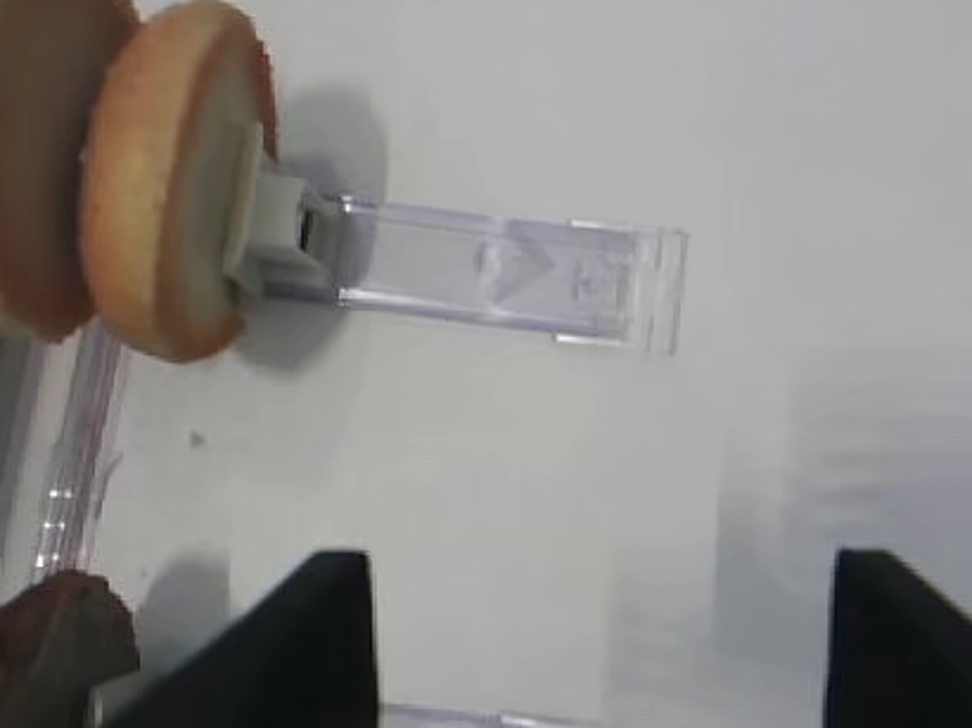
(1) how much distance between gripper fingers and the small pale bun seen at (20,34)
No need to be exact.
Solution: roughly 21 centimeters
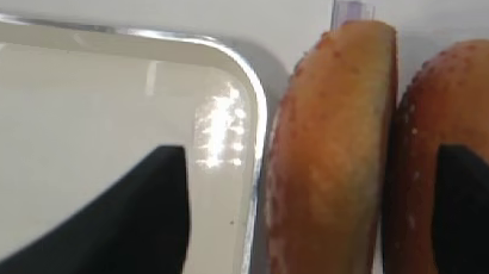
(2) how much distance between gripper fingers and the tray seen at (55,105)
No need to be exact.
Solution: roughly 16 centimeters
